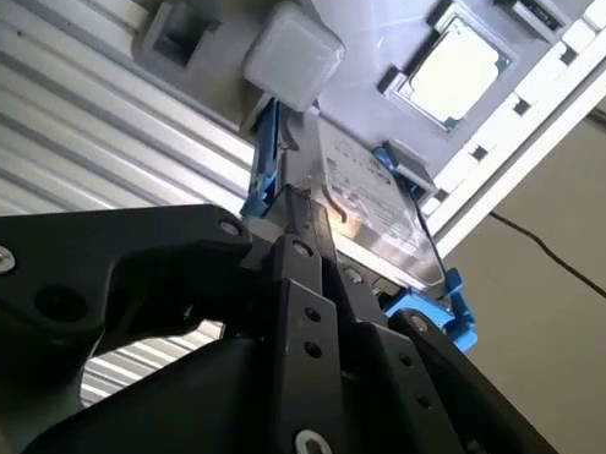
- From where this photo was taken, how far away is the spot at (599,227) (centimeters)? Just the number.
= 136
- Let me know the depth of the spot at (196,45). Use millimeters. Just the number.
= 301
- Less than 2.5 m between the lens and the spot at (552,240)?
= yes
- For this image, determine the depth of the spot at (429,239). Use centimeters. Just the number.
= 26
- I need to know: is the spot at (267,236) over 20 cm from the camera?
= no
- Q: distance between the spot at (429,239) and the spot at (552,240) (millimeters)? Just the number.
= 1278
